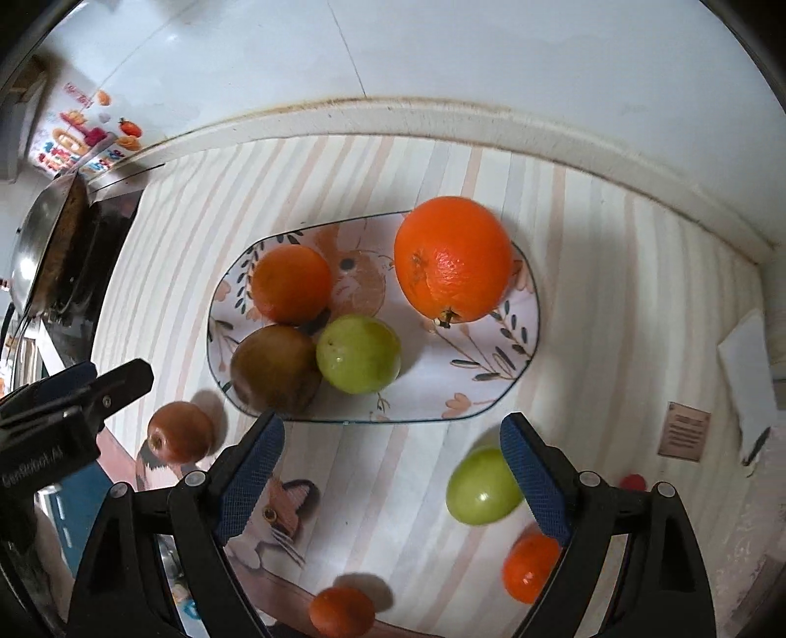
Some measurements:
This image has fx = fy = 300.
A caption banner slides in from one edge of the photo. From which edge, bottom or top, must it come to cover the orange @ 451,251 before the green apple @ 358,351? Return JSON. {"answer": "top"}
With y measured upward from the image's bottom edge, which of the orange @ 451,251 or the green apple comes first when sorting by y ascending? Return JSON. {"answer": "the green apple"}
